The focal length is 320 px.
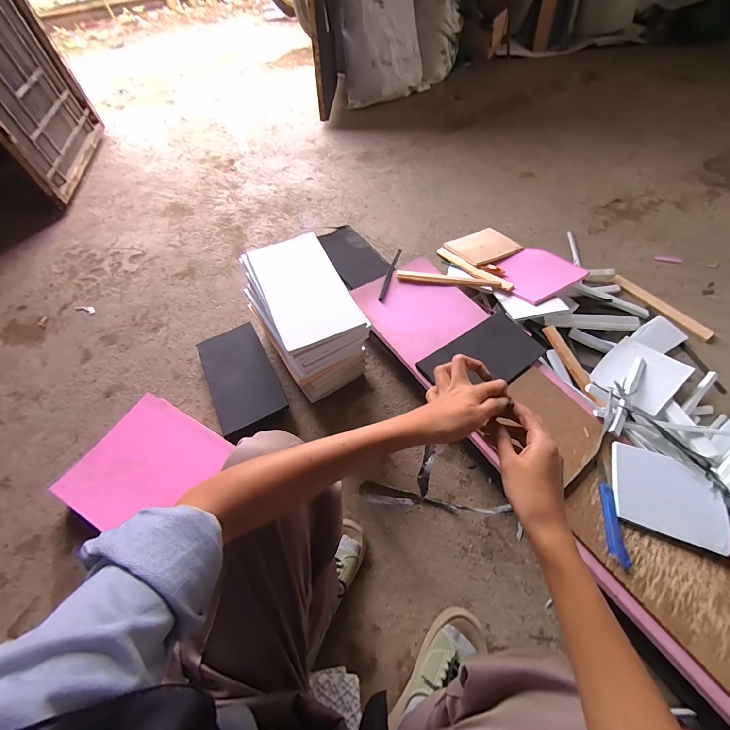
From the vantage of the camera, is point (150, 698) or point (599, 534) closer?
point (150, 698)

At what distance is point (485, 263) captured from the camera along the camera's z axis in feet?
3.21

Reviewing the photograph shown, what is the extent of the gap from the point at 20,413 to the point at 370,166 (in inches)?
55.11

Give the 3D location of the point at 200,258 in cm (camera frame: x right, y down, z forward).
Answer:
(-55.5, -36.0, 109.6)

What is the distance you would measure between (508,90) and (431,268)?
157.5 centimetres

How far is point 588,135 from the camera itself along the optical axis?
1463mm

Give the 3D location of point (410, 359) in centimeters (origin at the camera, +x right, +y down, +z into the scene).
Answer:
(10.3, -1.3, 73.6)

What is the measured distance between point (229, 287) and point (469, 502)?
2.938 feet

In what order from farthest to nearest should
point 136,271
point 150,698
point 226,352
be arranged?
point 136,271 > point 226,352 > point 150,698

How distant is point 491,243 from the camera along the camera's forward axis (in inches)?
40.70

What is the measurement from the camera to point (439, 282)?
0.89m

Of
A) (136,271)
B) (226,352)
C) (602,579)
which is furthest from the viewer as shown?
(136,271)

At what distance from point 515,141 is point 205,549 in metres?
1.90

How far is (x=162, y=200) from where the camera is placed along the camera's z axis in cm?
125.2

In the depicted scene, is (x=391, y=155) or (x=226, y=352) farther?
(x=391, y=155)

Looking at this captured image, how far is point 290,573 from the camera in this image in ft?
1.16

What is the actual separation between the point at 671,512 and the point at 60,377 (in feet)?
4.62

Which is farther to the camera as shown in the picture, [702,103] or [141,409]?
[702,103]

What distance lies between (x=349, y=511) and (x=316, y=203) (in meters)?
1.09

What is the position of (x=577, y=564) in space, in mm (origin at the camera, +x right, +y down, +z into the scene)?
(164, 154, 250)

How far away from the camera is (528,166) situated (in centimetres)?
133.5

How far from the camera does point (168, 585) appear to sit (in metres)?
0.22

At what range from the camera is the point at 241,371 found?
2.692ft
